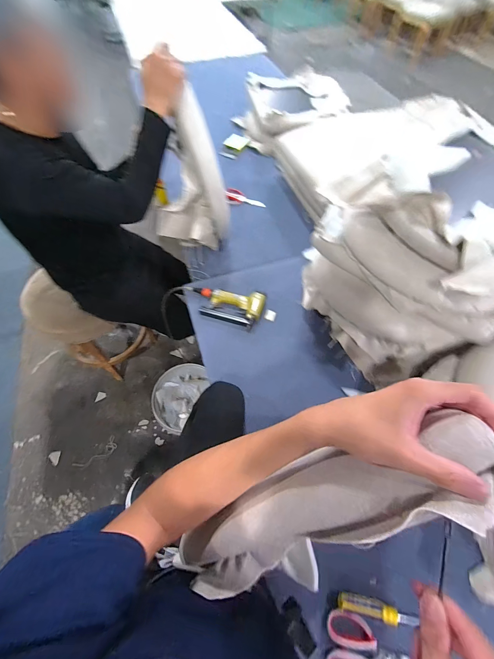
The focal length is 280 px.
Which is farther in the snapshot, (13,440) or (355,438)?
(13,440)

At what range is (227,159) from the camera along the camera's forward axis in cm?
145.9

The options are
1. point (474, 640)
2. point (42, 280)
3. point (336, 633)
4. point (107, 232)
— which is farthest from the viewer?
point (42, 280)

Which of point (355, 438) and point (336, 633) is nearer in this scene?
point (355, 438)

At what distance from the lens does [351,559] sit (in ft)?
1.970

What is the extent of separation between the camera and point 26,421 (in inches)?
57.33

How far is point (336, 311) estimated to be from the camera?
0.800 m

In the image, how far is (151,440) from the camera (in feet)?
4.730

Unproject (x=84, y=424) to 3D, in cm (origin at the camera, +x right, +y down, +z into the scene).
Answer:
(-86.9, 50.4, 146.3)

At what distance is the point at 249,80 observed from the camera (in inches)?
59.07

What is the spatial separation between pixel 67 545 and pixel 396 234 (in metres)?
0.708

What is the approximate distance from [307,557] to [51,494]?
1.335 metres

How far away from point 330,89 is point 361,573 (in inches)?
78.08

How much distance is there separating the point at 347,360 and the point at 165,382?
81.0cm

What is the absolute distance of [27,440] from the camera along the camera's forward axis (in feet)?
4.604

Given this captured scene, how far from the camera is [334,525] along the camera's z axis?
0.893 feet

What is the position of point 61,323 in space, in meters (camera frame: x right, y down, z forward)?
(-0.868, -0.028, 1.275)

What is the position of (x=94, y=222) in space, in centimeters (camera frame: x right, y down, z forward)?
(-53.3, -37.4, 95.6)

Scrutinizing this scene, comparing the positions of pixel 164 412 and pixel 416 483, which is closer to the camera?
pixel 416 483

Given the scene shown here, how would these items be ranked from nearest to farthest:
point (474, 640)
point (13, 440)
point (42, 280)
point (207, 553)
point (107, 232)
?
point (474, 640)
point (207, 553)
point (107, 232)
point (42, 280)
point (13, 440)

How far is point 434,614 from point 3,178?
112.0cm

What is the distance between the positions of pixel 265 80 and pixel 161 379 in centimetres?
167.0

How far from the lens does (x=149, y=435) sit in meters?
1.454
